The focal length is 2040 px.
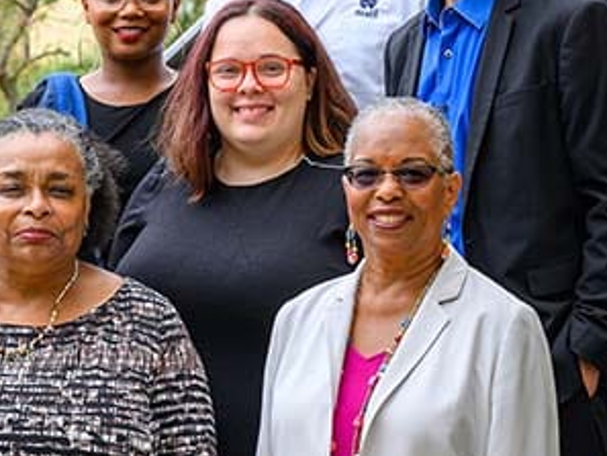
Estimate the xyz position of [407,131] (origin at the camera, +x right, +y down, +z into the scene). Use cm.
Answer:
(19, -17, 367)

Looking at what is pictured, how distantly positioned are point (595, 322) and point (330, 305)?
540 millimetres

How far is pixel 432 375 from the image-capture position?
362 centimetres

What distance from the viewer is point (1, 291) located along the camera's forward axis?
384 cm

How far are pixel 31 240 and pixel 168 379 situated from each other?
0.36 m

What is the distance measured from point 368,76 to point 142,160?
24.4 inches

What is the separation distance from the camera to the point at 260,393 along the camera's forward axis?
3972mm

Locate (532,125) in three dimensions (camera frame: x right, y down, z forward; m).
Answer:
(0.44, -0.20, 3.98)

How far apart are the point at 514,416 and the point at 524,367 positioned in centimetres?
9

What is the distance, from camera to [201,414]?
12.4ft

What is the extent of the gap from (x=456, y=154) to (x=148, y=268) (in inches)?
25.7

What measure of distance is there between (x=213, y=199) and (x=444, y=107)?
50cm

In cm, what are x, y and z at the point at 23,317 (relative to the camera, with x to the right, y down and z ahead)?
(-52, 17, 380)

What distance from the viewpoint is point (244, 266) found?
398cm

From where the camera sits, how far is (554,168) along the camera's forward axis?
13.1 feet

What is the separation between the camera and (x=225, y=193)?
4074mm

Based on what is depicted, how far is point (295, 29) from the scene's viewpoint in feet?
13.3

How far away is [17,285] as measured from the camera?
3813 millimetres
